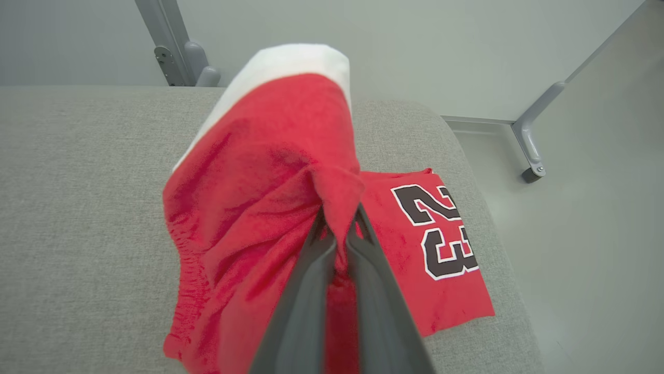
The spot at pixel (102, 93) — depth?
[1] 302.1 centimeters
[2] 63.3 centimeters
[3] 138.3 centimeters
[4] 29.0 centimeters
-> 4
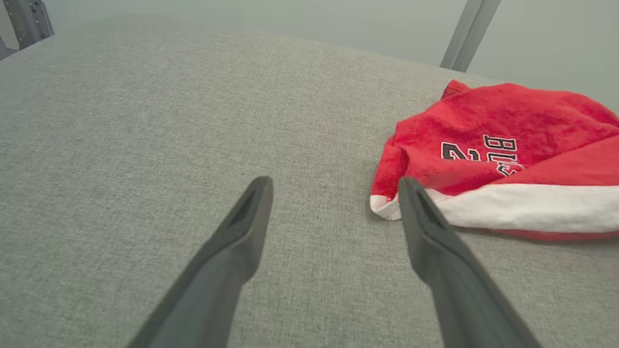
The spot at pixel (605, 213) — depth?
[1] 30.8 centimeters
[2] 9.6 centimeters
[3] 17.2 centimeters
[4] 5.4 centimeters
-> 3
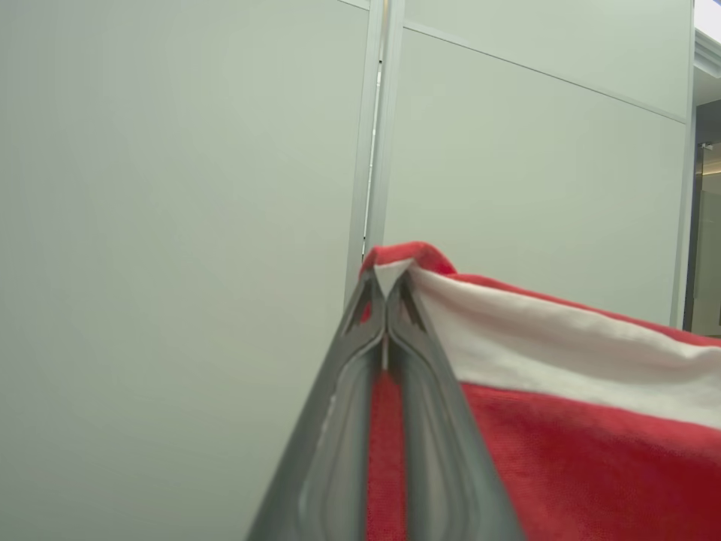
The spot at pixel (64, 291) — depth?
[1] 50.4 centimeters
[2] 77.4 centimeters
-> 1
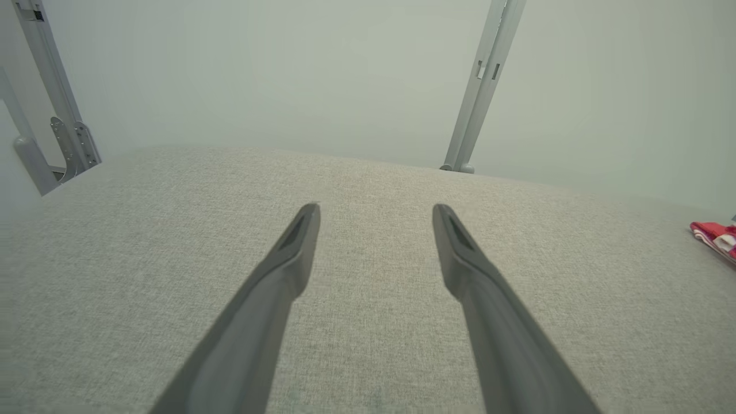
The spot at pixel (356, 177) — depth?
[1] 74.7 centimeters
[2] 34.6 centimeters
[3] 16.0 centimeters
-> 2
